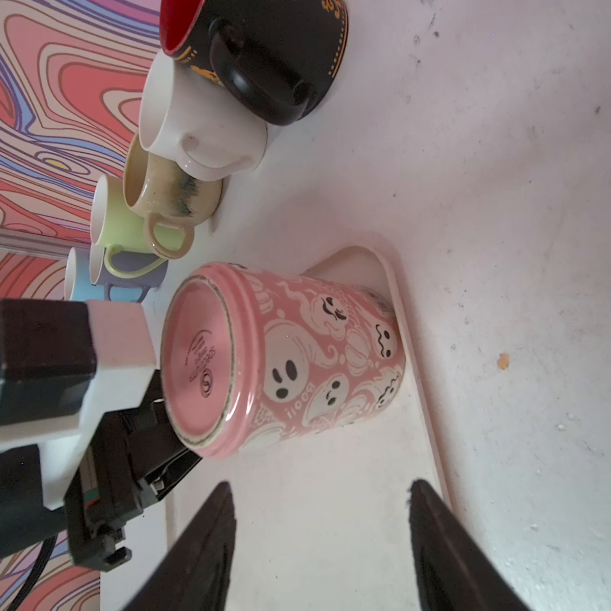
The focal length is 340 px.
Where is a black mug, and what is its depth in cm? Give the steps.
Location: (269, 47)
Edges: (178, 62), (340, 62)
Size in the image = 340 - 178 = 162 px
Actual size: about 12.4 cm
Distance = focal length * actual size / size in the image = 340 * 12.4 / 162 = 26.0 cm
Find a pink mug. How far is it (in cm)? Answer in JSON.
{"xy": [285, 361], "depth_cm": 14.6}
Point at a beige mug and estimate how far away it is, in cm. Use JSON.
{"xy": [173, 200], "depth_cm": 36.0}
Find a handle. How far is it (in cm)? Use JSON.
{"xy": [231, 56], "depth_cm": 21.2}
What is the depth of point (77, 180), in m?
0.625
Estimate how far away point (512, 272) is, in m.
0.175
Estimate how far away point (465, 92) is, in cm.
20.1
